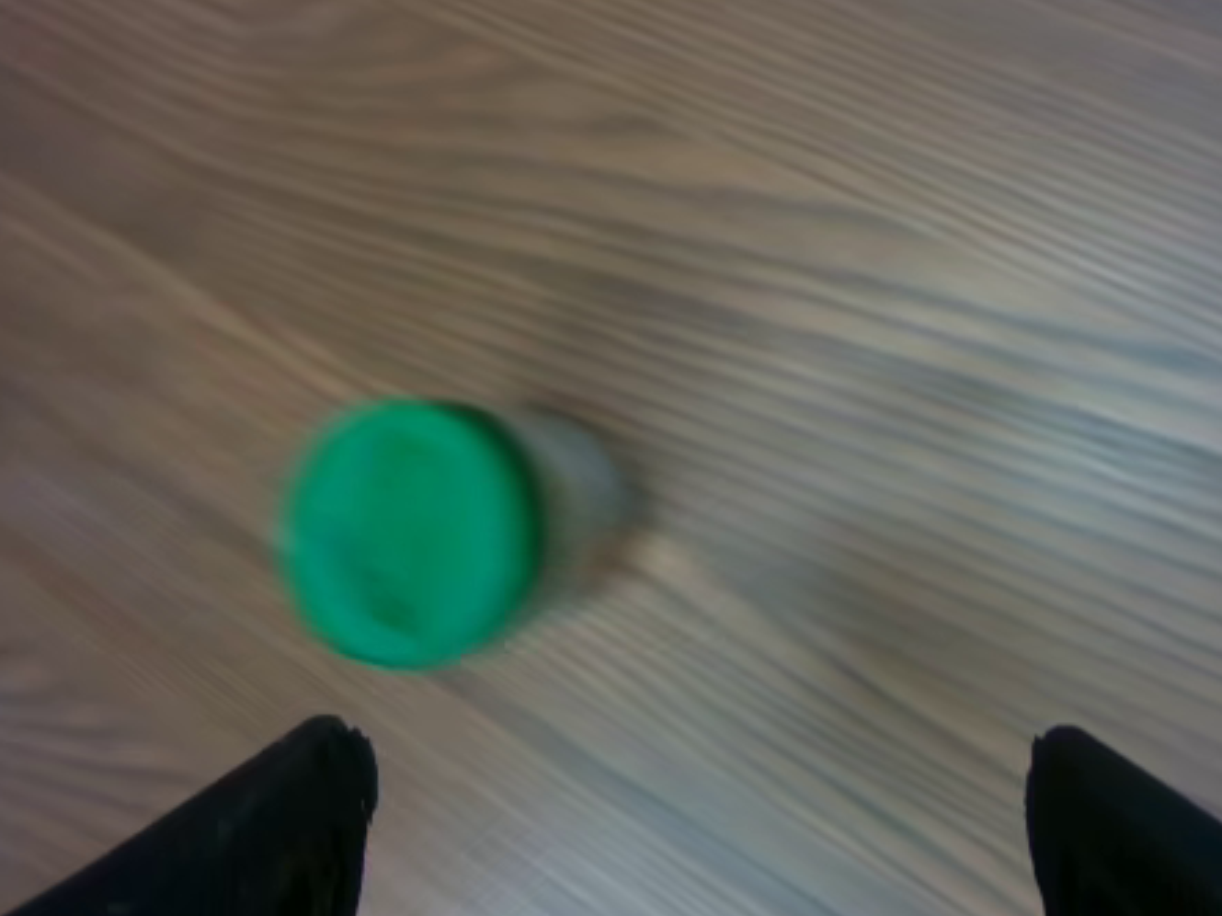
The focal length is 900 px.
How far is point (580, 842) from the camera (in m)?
0.286
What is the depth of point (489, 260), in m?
0.304
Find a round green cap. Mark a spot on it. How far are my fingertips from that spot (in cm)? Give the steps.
Where the fingertips would meet: pixel (715, 768), depth ≈ 9.5 cm
Round green cap: pixel (409, 542), depth ≈ 21.2 cm
Ahead = object depth - fingertip depth = 21.2 - 9.5 = 11.7 cm
Right of the fingertips ≈ -7.3 cm
Down from the fingertips ≈ -1.1 cm
Distance = sqrt(ahead^2 + right^2 + down^2) = sqrt(11.7^2 + (-7.3)^2 + (-1.1)^2) = 13.8 cm
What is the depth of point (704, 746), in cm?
27.7
